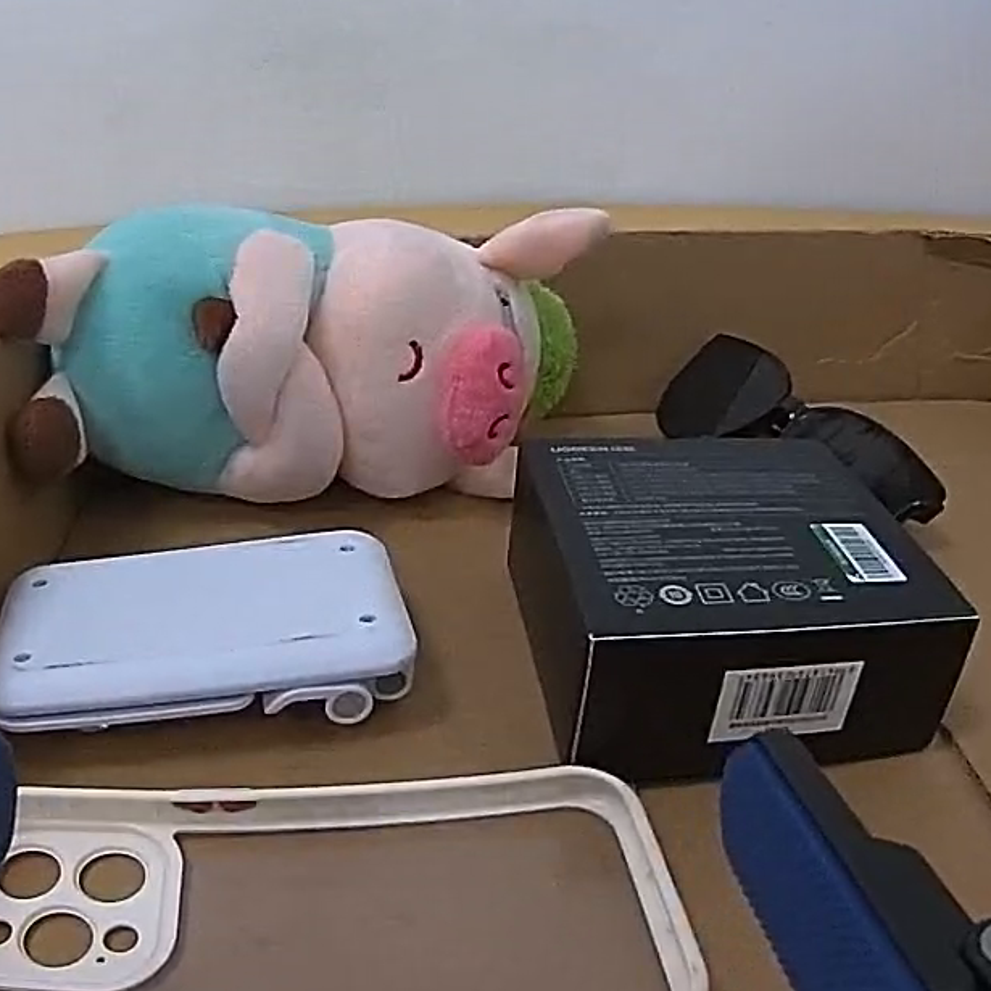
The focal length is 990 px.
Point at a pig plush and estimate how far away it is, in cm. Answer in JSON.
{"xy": [247, 355], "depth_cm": 29.2}
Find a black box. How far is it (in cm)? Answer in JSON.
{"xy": [713, 595], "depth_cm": 20.5}
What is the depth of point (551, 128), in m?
0.804
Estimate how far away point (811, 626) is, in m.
0.194
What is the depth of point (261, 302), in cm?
29.2
